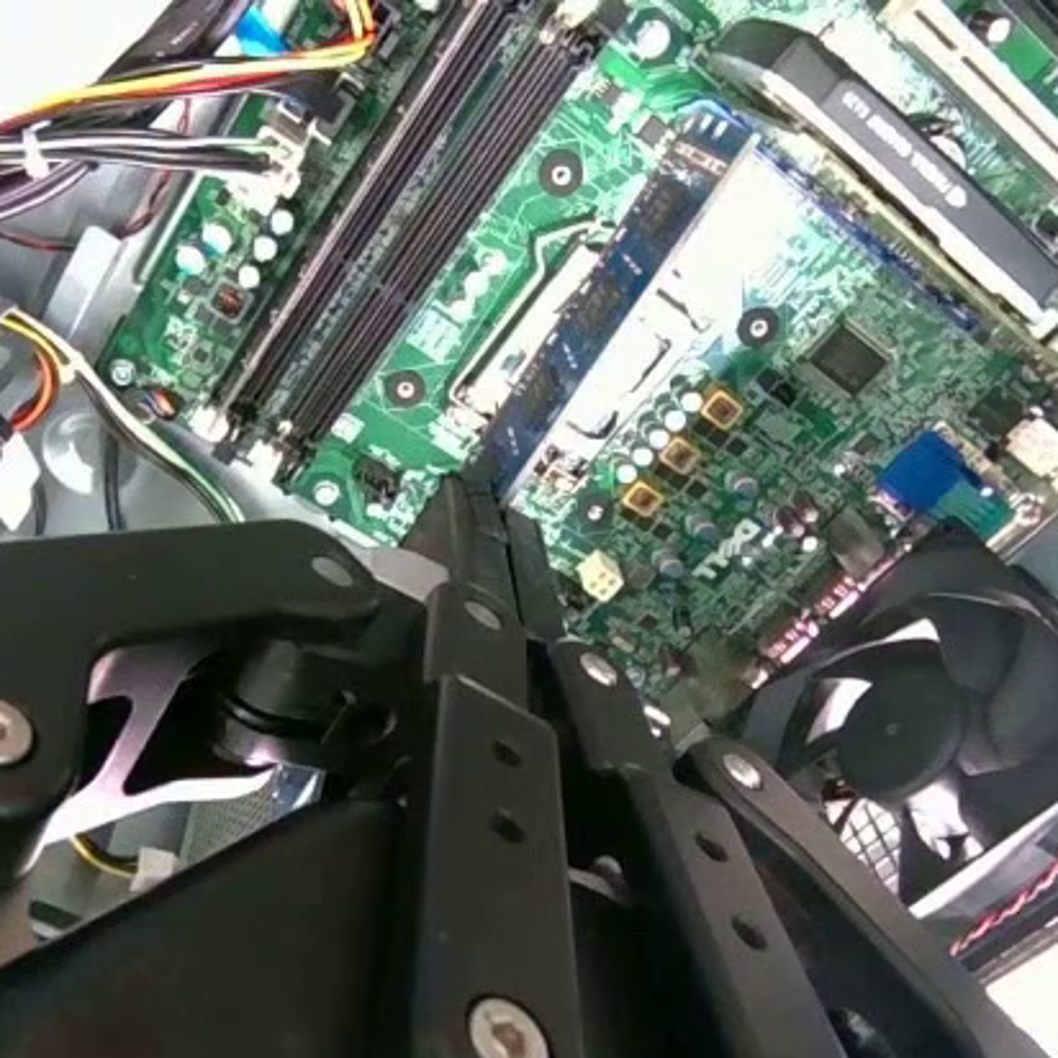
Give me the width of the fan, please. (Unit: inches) Probably around 3 inches.
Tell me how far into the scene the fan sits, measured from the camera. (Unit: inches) I'd estimate 10 inches.
